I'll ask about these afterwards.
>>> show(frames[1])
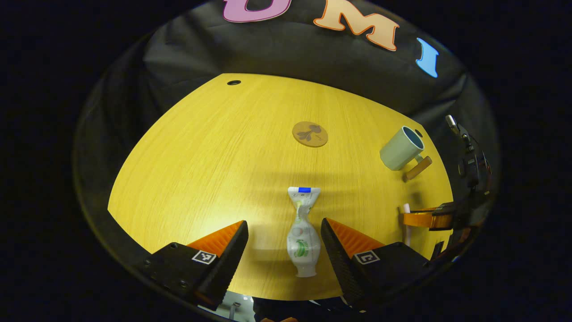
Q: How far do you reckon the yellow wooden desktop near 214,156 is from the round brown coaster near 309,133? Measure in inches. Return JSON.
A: {"estimate_in": 8.0}
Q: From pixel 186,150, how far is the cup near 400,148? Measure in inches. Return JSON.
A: {"estimate_in": 17.7}
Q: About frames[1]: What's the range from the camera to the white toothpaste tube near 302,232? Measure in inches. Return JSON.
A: {"estimate_in": 6.4}
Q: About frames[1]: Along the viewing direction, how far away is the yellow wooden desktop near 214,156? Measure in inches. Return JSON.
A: {"estimate_in": 9.5}
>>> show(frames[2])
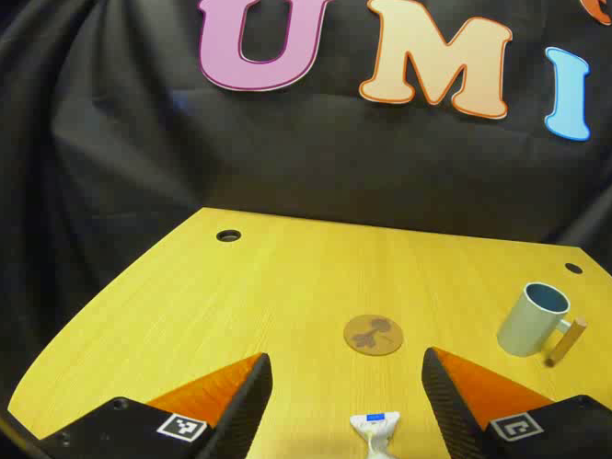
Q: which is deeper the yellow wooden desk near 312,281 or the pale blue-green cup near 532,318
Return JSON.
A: {"estimate": "yellow wooden desk"}
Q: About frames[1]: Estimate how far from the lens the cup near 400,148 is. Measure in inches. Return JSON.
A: {"estimate_in": 9.3}
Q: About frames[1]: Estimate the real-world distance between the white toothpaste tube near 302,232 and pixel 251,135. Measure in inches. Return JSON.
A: {"estimate_in": 8.8}
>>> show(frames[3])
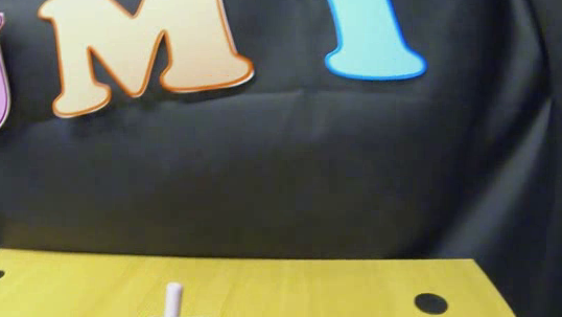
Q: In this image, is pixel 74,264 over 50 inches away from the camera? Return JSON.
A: {"estimate": false}
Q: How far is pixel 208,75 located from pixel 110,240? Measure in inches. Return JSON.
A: {"estimate_in": 16.1}
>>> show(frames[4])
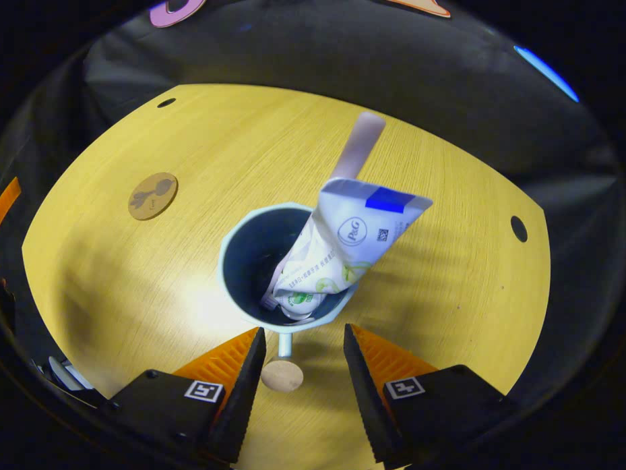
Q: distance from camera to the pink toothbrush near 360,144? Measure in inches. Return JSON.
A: {"estimate_in": 3.7}
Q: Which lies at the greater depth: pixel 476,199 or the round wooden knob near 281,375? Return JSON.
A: {"estimate": "pixel 476,199"}
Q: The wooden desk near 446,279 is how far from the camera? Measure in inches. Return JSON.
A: {"estimate_in": 8.0}
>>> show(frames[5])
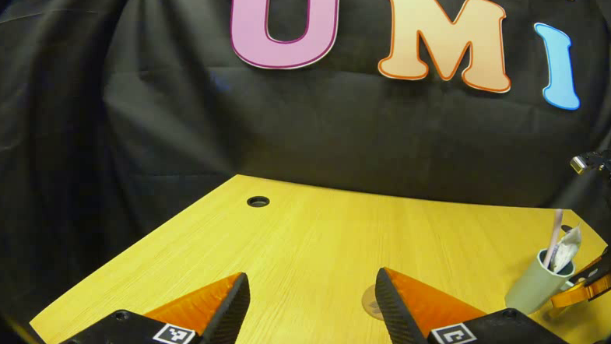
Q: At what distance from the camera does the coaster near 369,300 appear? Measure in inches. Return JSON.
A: {"estimate_in": 10.7}
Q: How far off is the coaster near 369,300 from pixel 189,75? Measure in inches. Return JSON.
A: {"estimate_in": 26.0}
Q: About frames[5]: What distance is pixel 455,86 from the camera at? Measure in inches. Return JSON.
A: {"estimate_in": 18.3}
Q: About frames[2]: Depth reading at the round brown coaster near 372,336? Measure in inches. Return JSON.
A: {"estimate_in": 13.9}
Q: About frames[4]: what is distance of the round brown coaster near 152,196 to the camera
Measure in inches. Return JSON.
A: {"estimate_in": 9.2}
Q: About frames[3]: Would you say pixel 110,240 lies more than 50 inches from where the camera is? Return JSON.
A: {"estimate": false}
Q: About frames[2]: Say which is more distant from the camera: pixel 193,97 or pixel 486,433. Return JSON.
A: {"estimate": "pixel 193,97"}
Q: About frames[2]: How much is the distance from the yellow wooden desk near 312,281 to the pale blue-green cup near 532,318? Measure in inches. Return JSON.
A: {"estimate_in": 13.2}
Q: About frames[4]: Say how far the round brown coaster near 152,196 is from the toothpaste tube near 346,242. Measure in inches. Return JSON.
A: {"estimate_in": 11.4}
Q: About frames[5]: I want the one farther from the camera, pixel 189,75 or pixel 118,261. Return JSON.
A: {"estimate": "pixel 189,75"}
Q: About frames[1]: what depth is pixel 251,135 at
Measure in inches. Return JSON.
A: {"estimate_in": 11.1}
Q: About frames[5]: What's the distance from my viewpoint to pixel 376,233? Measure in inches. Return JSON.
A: {"estimate_in": 16.8}
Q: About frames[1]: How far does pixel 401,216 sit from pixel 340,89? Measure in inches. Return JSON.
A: {"estimate_in": 22.0}
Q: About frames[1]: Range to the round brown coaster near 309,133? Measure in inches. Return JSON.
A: {"estimate_in": 11.9}
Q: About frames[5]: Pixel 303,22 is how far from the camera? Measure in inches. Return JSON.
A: {"estimate_in": 18.3}
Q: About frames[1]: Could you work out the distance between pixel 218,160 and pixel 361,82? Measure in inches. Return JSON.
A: {"estimate_in": 24.1}
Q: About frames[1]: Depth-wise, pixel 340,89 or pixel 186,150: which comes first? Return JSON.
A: {"estimate": "pixel 186,150"}
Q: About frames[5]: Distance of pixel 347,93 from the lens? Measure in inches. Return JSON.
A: {"estimate_in": 20.3}
